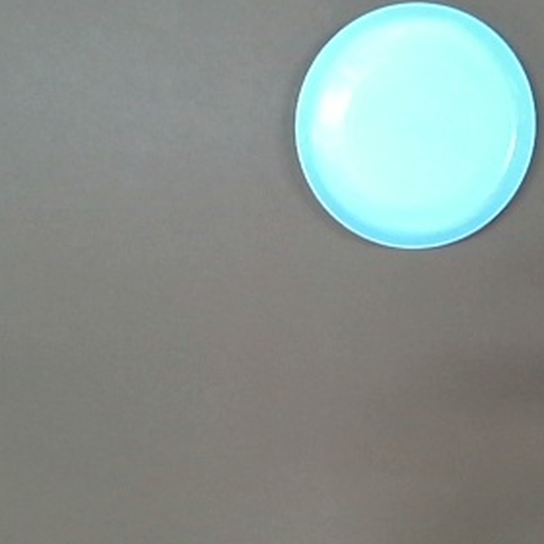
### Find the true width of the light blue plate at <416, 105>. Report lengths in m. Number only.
0.185

